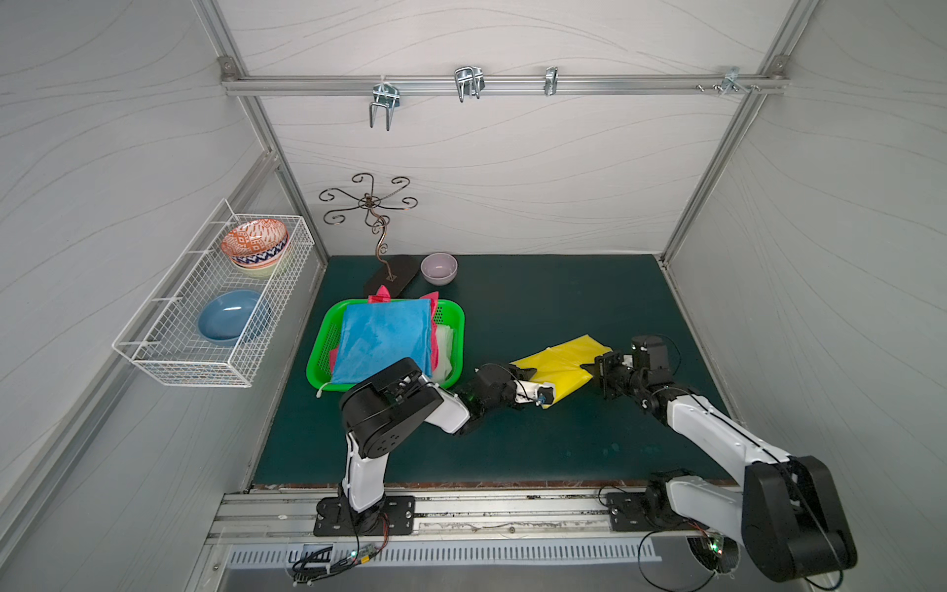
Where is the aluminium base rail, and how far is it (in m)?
(516, 517), 0.762 m
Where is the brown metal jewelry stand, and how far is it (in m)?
(378, 222), 0.985 m
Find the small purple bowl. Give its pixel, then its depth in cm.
(439, 270), 116.1 cm
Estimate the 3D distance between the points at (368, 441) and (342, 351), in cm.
46.7
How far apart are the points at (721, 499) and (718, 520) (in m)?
0.031
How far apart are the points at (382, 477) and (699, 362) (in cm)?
86.6
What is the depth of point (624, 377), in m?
0.753
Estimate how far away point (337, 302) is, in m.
0.990
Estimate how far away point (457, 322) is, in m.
0.967
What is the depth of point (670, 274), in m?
1.254
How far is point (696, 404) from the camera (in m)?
0.583
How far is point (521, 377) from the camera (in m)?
0.830
